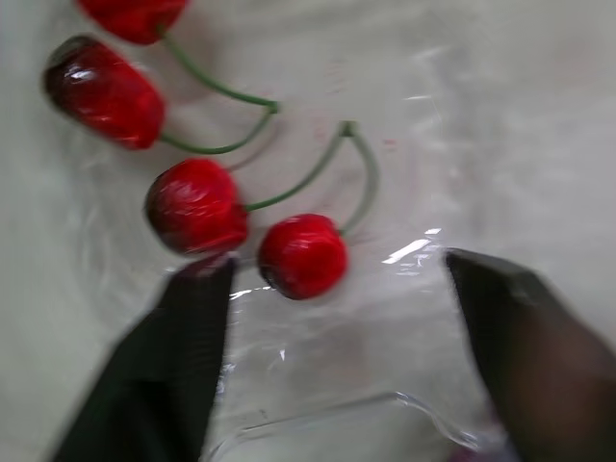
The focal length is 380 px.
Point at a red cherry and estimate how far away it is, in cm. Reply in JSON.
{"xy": [92, 86], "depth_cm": 10.6}
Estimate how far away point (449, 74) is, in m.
0.13
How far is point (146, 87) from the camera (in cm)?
11.5
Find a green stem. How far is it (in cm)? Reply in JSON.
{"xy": [167, 139], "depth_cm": 12.9}
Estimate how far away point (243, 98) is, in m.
0.13
